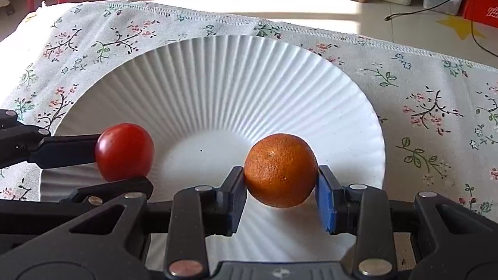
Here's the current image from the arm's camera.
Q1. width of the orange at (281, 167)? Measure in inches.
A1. about 1.2 in

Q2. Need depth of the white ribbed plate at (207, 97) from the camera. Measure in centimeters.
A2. about 23.4 cm

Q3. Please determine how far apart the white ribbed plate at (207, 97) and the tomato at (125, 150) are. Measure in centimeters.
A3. about 8.6 cm

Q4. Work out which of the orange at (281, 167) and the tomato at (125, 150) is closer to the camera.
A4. the orange

